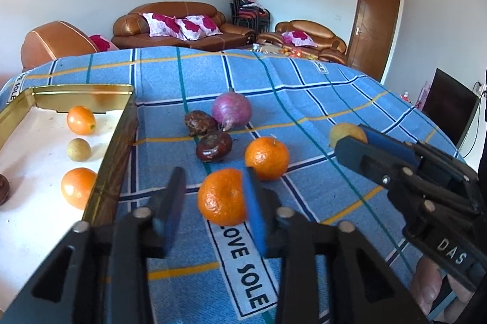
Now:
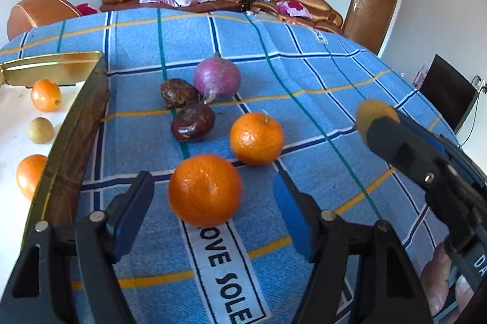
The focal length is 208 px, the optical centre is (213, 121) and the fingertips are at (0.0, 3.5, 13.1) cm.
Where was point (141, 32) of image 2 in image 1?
[163, 69]
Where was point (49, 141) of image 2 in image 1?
[88, 159]
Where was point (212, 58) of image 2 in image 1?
[228, 93]
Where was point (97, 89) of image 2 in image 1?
[131, 118]
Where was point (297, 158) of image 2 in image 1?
[302, 174]
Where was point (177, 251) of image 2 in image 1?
[205, 247]
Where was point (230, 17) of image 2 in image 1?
[240, 55]
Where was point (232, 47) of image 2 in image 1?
[243, 82]
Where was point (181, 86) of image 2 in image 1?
[202, 116]
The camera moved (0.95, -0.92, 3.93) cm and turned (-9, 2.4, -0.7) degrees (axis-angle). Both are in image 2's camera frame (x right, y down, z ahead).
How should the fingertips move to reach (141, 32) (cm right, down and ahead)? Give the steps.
Same point in image 1: (163, 69)
Lens distortion: too large to triangulate
Estimated depth: about 26.1 cm
Right of the camera: about -10.1 cm
Down from the camera: about -12.6 cm
Offset = (right, down, depth) - fingertips = (-10.1, -12.6, 26.1) - (0.0, 3.5, 13.1) = (-10.1, -16.1, 13.0) cm
Would the fingertips close on that exact spot? no
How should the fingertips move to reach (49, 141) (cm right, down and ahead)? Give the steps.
Same point in image 1: (88, 159)
Lens distortion: too large to triangulate
Estimated depth: about 15.1 cm
Right of the camera: about -15.5 cm
Down from the camera: about 1.9 cm
Offset = (right, down, depth) - fingertips = (-15.5, 1.9, 15.1) - (0.0, 3.5, 13.1) = (-15.5, -1.6, 2.0) cm
Would the fingertips close on that exact spot? no
